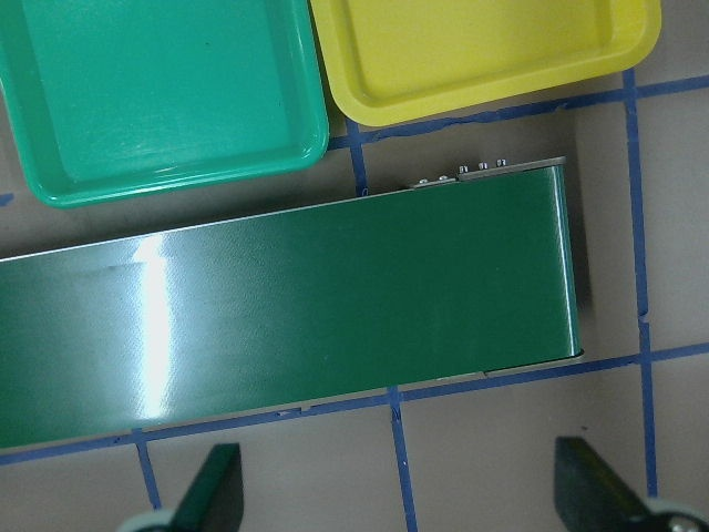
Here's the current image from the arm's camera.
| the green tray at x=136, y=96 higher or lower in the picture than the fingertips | higher |
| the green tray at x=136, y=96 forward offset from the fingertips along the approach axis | 29.0 cm |
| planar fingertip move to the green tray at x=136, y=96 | 19.7 cm to the left and 16.8 cm up |
